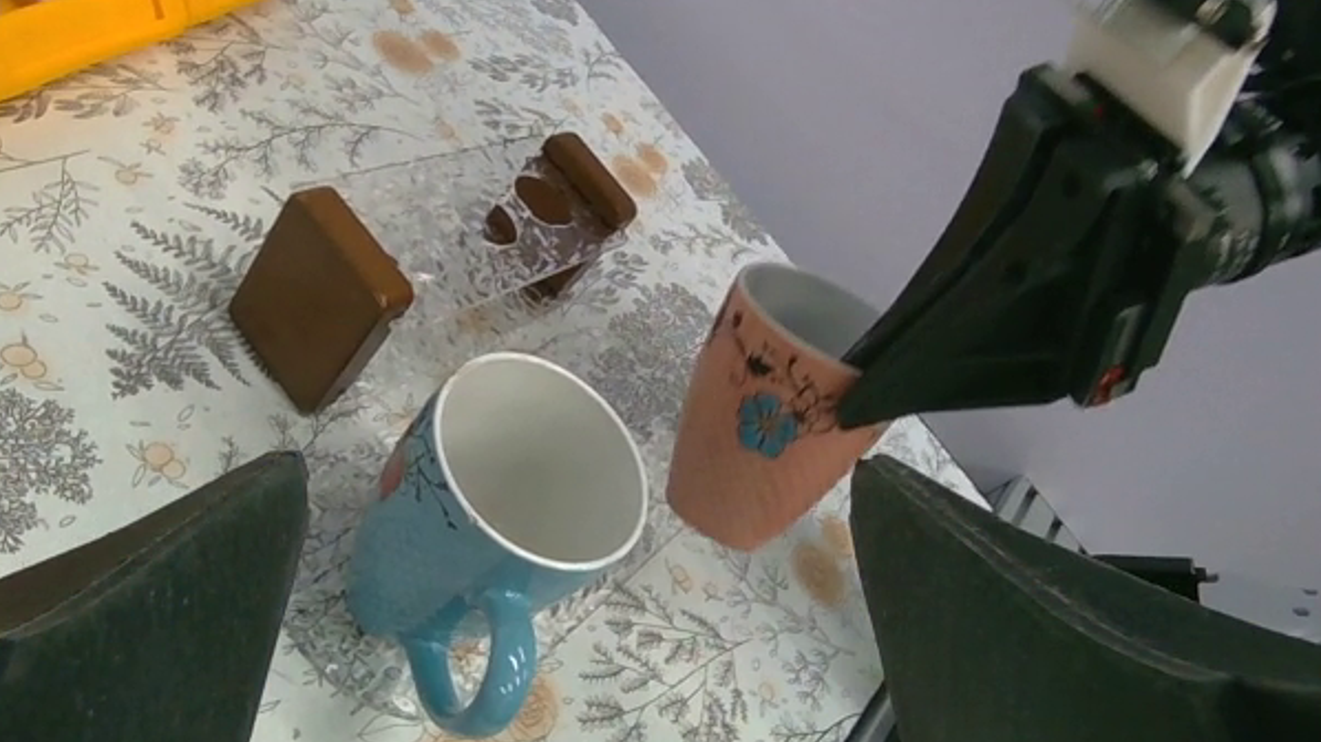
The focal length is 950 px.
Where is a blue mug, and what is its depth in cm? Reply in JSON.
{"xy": [515, 442], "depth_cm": 35.3}
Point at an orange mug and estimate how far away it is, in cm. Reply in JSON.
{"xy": [767, 451], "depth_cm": 36.8}
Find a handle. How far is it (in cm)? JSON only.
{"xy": [476, 718], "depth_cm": 27.7}
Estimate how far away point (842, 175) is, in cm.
79.1
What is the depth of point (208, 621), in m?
0.112
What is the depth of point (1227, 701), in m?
0.062
